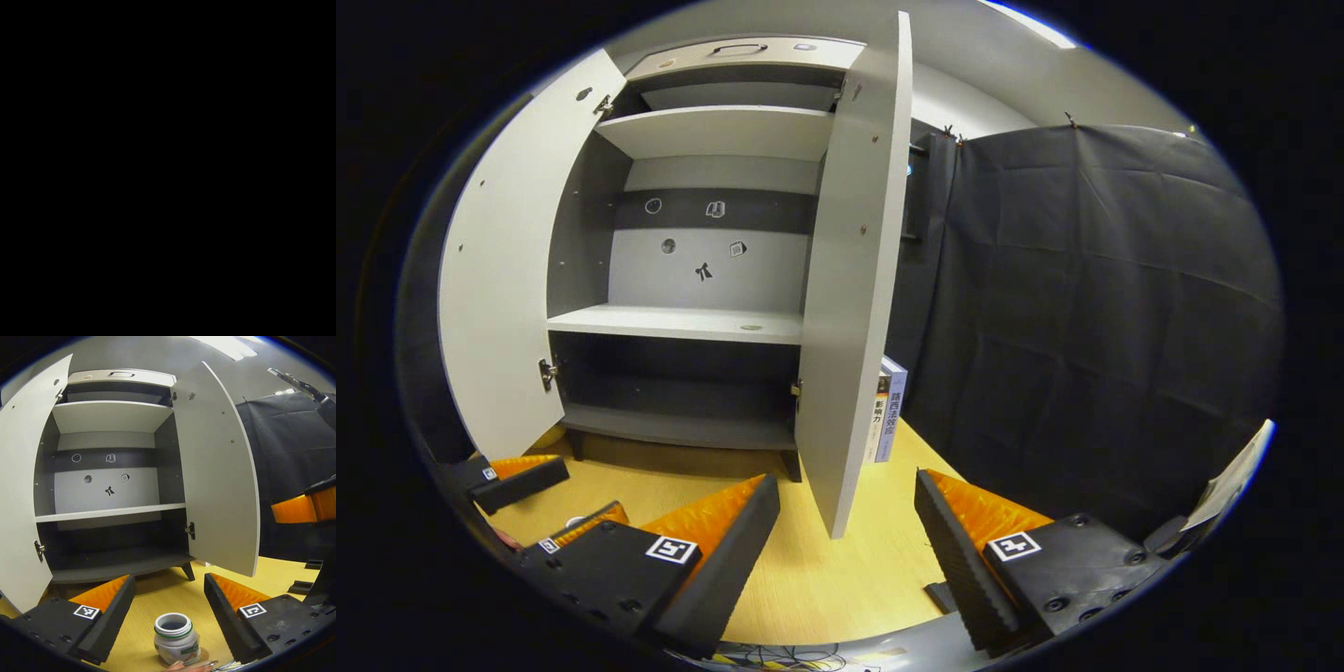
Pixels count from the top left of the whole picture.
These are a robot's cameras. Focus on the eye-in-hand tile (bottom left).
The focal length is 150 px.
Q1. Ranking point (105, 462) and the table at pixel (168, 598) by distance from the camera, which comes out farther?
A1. point (105, 462)

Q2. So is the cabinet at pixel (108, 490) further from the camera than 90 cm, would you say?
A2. no

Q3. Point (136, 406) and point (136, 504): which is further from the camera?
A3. point (136, 504)

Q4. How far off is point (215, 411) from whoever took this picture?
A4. approximately 31.7 cm

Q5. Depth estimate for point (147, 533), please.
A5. approximately 69.8 cm

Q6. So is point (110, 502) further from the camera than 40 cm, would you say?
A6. yes

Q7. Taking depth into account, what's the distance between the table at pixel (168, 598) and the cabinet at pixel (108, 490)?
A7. approximately 56.5 cm

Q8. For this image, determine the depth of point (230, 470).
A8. approximately 32.0 cm

